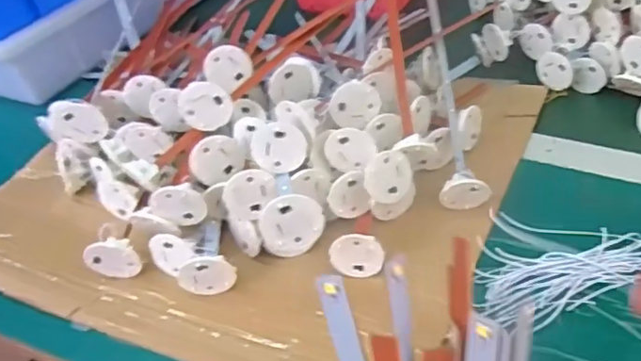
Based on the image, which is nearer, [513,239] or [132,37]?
[513,239]

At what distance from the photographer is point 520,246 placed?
0.425 metres

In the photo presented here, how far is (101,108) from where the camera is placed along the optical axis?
56.1 cm

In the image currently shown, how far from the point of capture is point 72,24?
2.225 feet

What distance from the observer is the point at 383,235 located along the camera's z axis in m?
0.456

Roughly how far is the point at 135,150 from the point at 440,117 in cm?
25.6

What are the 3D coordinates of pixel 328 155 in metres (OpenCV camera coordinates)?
(0.008, -0.019, 0.445)

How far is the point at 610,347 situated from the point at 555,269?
2.63 inches

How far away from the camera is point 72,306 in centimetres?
45.8

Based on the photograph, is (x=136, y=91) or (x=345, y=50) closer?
(x=136, y=91)

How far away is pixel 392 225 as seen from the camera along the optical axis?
460 mm

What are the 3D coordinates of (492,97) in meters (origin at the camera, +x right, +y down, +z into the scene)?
(0.169, -0.081, 0.558)

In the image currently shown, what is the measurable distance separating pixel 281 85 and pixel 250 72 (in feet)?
0.131

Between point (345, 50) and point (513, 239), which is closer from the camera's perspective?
point (513, 239)

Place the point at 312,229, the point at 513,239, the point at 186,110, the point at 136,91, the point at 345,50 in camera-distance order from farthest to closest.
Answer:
the point at 345,50
the point at 136,91
the point at 186,110
the point at 513,239
the point at 312,229

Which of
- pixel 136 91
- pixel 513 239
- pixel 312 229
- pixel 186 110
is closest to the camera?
pixel 312 229

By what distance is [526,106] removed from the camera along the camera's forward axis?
54.1cm

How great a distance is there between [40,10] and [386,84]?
1.227 feet

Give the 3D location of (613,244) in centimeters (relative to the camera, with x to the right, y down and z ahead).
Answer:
(21.3, 4.7, 39.7)

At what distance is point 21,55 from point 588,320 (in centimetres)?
58.5

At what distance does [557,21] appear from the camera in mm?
556

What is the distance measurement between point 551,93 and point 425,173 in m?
0.172

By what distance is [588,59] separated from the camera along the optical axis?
1.765 feet
